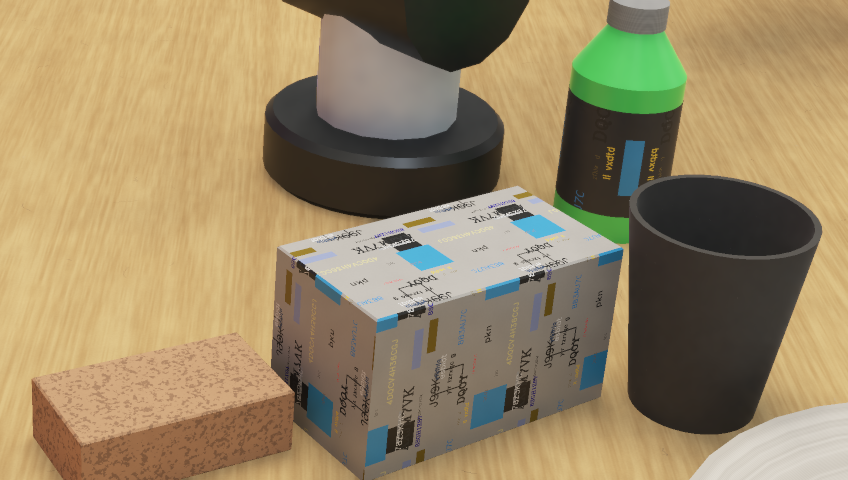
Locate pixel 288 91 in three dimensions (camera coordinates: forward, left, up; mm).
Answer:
(910, 74, 81)

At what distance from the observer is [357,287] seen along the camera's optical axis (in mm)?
635

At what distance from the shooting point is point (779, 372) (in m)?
0.752

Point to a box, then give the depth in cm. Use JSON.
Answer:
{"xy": [163, 413], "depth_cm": 62.8}

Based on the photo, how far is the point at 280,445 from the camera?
0.658m

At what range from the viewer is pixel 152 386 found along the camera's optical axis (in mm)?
644

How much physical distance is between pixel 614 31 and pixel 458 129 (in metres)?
0.105

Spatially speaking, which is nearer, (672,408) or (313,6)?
(672,408)

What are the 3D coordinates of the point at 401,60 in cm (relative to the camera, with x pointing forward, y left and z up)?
(84.3, 1.1, 9.1)

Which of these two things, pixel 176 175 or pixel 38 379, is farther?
pixel 176 175

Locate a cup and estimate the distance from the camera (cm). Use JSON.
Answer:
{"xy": [709, 298], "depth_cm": 66.1}

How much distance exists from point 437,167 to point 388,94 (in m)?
0.045

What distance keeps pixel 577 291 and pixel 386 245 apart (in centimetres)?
8.1

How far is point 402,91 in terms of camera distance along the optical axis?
2.793 feet

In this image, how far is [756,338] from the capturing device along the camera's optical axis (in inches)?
26.55

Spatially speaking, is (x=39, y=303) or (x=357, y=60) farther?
(x=357, y=60)

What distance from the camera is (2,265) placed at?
2.555 feet

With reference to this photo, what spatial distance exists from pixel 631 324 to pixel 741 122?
0.355 m

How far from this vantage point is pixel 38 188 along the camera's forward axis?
85.5cm
